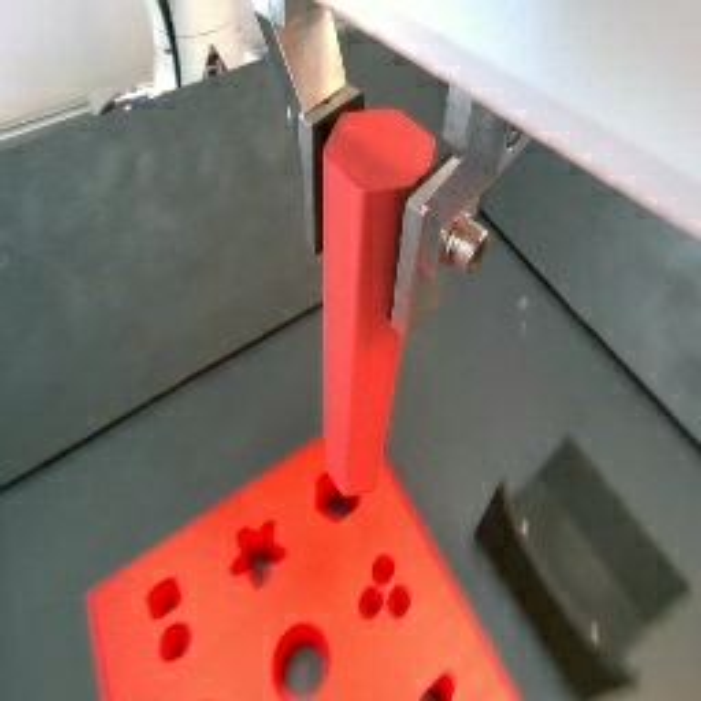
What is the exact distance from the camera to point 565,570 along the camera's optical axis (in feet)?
1.160

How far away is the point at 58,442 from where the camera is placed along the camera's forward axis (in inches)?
15.93

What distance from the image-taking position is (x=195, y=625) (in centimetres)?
29.5

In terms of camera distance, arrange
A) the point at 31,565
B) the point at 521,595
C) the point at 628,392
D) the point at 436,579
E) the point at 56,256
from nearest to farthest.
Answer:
1. the point at 436,579
2. the point at 521,595
3. the point at 31,565
4. the point at 56,256
5. the point at 628,392

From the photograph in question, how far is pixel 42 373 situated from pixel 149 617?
0.701ft

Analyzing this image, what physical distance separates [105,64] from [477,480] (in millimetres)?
797

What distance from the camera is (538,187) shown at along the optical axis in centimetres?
51.1

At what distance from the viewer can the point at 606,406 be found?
1.436 feet

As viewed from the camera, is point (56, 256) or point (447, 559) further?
point (56, 256)

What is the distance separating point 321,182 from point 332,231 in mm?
13

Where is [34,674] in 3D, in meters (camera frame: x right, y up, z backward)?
(-0.234, -0.183, -0.324)

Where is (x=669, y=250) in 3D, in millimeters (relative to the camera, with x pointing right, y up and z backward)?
(313, 74, -406)

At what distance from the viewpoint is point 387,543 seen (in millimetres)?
323

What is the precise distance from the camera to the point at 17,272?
0.381 meters

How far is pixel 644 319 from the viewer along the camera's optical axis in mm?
441

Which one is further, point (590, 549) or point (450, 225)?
point (590, 549)

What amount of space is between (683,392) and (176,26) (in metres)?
0.631

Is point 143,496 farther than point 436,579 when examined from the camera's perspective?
Yes

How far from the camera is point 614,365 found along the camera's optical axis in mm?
462

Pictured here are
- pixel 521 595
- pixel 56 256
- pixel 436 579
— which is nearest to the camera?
pixel 436 579

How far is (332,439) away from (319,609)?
0.138m

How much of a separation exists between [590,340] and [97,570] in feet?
1.715

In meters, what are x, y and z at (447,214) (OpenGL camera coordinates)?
(0.027, 0.027, -0.112)
